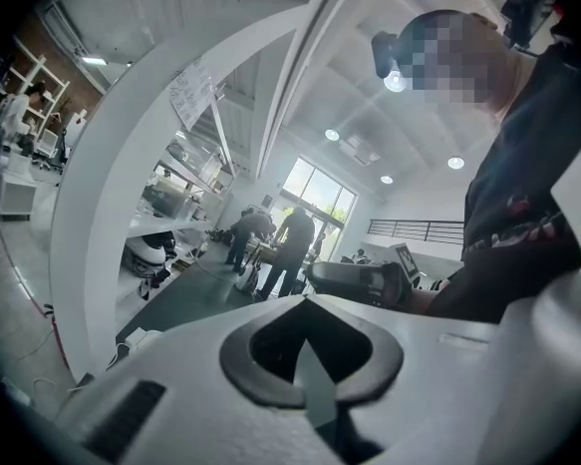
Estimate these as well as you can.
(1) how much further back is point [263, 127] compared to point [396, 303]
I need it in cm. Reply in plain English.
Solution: How much farther point [263, 127] is than point [396, 303] from the camera: 199.8 centimeters.
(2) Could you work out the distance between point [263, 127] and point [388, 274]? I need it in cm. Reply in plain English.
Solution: Straight-line distance, point [263, 127] to point [388, 274]: 277.1 centimeters.
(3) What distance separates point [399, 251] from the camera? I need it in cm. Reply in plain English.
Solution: The estimated depth of point [399, 251] from the camera is 20.6 centimeters.
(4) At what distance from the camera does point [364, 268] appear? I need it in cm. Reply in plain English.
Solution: From the lens, point [364, 268] is about 19.5 centimeters away.
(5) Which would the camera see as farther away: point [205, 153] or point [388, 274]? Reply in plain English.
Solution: Out of point [205, 153] and point [388, 274], the one further from the camera is point [205, 153].
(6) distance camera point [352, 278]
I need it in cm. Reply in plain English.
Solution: Along the camera's viewing axis, point [352, 278] is 18.9 centimeters out.
